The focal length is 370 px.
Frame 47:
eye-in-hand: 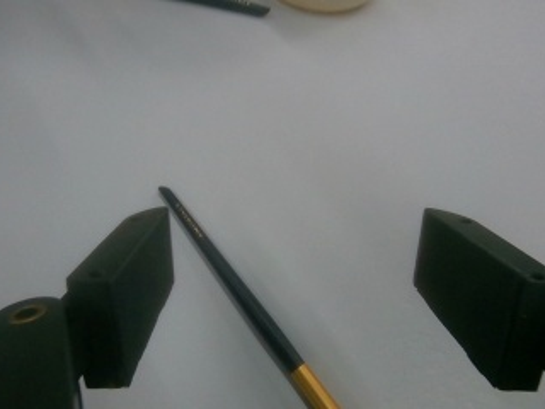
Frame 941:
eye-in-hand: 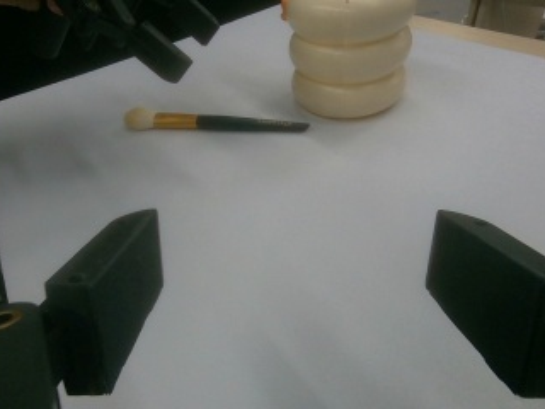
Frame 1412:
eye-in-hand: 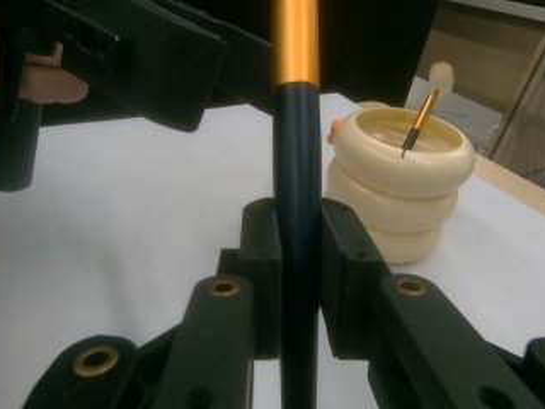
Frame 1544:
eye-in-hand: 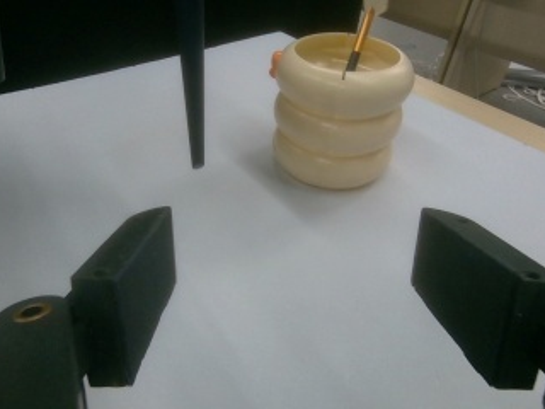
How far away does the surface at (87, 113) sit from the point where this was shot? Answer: 381 mm
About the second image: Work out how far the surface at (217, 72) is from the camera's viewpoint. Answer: 430 mm
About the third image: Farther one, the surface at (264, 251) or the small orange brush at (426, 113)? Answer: the small orange brush at (426, 113)
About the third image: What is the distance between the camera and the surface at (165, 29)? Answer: 74 mm
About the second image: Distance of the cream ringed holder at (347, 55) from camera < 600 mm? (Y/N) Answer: Y
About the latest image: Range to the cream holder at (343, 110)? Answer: 252 mm
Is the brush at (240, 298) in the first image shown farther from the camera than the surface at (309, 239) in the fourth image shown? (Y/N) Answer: N
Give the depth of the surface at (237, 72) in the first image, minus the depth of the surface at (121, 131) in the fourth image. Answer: -112 mm
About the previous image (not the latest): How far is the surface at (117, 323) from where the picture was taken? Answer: 232 mm
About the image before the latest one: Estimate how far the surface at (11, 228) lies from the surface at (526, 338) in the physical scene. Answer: 391 mm
